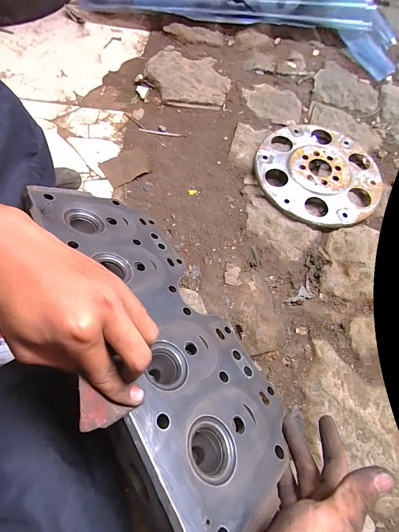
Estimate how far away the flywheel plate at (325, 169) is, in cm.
53.5
